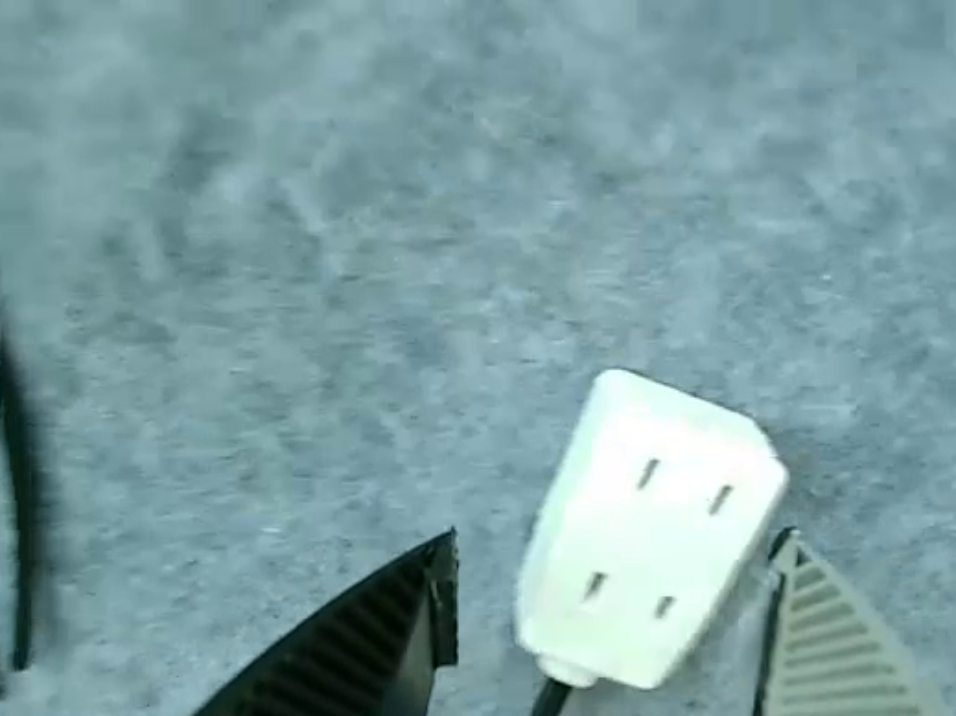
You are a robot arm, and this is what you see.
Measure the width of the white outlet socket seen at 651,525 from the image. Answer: 3.3 centimetres
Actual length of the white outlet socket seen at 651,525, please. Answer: 5.6 centimetres
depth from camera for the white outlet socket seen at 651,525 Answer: 12.9 centimetres
